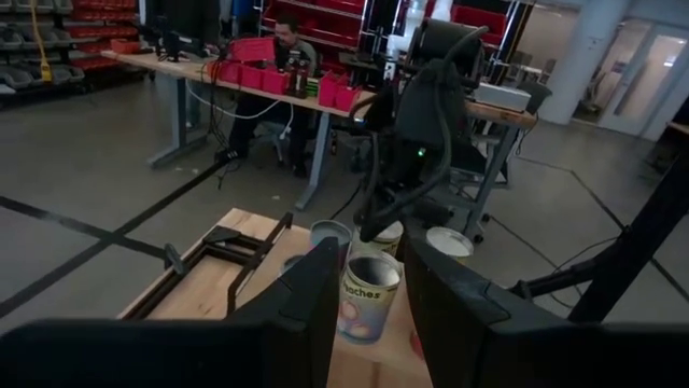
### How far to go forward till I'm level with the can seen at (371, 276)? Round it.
25 centimeters

